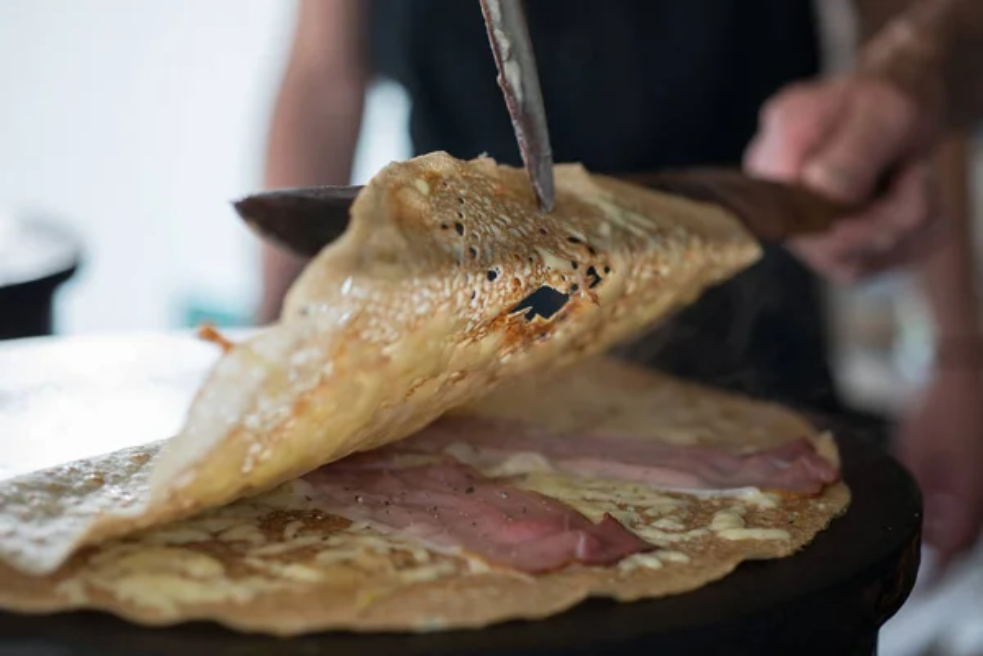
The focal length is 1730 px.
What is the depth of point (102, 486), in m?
0.600
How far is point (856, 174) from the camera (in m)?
0.919
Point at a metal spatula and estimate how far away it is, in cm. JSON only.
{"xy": [697, 184], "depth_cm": 78.3}
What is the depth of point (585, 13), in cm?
106.5
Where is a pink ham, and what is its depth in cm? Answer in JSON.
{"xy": [633, 456], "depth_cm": 67.3}
